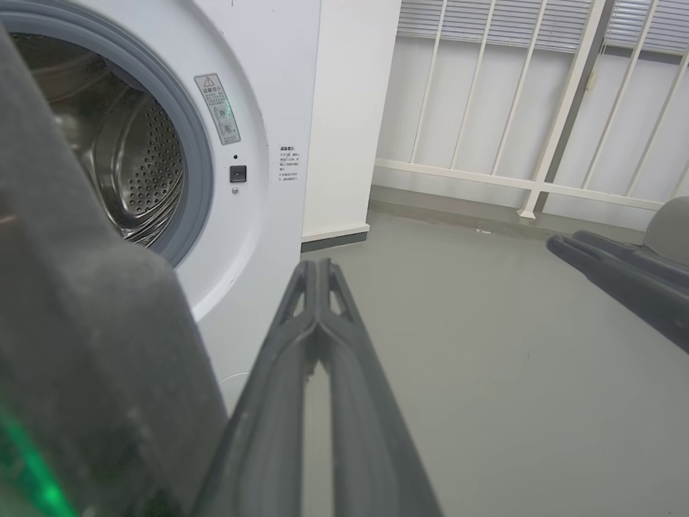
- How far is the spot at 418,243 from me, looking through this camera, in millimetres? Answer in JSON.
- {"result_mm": 1531}
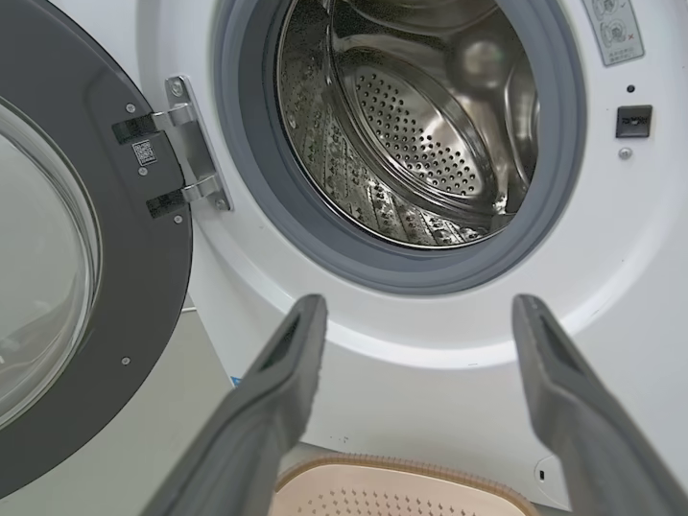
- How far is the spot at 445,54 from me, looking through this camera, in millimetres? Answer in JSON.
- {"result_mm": 727}
